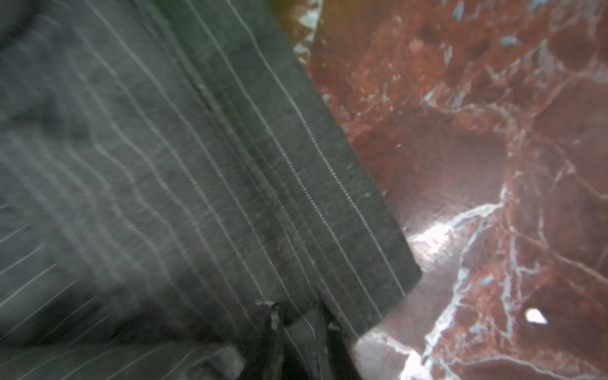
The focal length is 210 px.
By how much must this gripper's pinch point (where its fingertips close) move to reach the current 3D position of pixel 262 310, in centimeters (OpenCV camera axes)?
(-1.4, 0.0, 0.1)

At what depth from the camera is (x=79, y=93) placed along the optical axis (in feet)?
0.28

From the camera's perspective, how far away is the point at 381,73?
8.2cm

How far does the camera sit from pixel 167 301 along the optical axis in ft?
0.33

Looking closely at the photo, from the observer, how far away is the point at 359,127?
0.09m

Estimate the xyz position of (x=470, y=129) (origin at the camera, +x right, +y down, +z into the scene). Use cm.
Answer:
(6.5, -2.2, 8.0)

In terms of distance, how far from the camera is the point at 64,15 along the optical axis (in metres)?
0.08

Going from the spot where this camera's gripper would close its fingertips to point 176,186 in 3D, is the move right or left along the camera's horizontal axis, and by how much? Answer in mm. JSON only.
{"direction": "left", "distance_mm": 48}

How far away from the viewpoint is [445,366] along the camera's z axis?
0.09 meters

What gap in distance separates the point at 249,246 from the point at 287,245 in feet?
0.05

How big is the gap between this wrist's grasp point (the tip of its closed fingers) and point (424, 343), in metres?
0.06

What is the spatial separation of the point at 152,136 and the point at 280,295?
80 millimetres

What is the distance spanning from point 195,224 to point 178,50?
0.06 meters

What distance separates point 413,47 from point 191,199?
4.07 inches

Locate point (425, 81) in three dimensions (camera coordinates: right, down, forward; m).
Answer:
(0.049, -0.039, 0.080)

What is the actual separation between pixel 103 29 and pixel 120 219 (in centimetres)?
6.9

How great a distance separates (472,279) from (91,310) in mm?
171

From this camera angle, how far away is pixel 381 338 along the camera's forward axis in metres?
0.10

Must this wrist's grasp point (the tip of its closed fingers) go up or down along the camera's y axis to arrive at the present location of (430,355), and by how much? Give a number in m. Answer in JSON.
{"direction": "down", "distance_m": 0.018}

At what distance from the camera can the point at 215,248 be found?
0.310ft

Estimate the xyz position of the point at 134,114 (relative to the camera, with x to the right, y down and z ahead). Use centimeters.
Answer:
(-6.3, -2.8, 8.3)

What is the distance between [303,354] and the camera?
0.301ft
